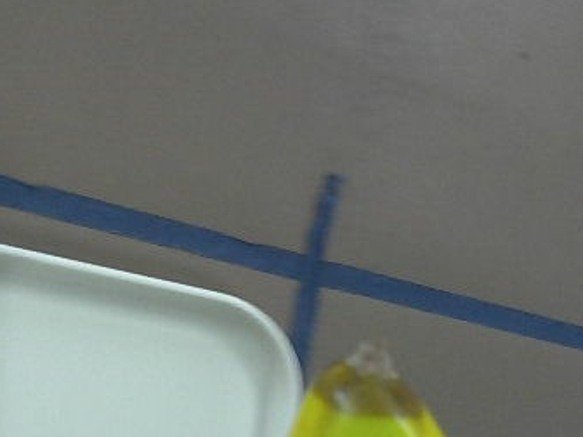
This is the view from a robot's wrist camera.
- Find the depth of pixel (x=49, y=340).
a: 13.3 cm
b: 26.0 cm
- b
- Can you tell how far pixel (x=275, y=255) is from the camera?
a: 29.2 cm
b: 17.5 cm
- a
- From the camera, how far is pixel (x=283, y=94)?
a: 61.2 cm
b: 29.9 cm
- b
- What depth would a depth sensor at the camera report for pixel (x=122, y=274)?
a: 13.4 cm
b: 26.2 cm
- b
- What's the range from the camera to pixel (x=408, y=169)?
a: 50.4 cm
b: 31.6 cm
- b
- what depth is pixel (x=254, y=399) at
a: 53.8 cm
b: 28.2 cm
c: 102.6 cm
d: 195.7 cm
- b
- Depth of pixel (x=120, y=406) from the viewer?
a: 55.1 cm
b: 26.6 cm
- b
